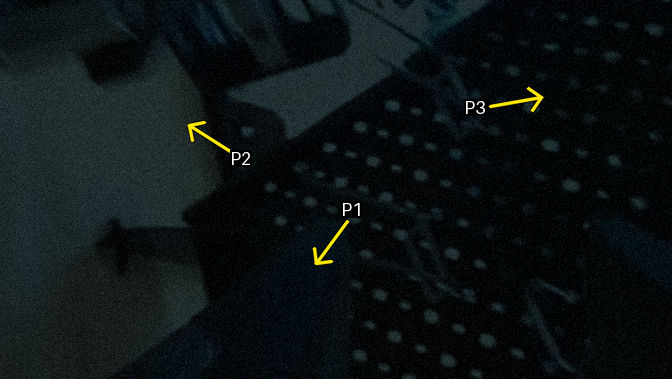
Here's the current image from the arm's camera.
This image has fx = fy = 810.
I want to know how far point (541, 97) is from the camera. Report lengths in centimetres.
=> Estimated at 42.6 cm.
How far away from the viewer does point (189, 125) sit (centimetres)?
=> Around 65.4 cm.
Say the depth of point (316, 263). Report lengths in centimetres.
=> Looks like 8.9 cm.
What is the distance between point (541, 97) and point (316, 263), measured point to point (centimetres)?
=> Close to 36.0 cm.
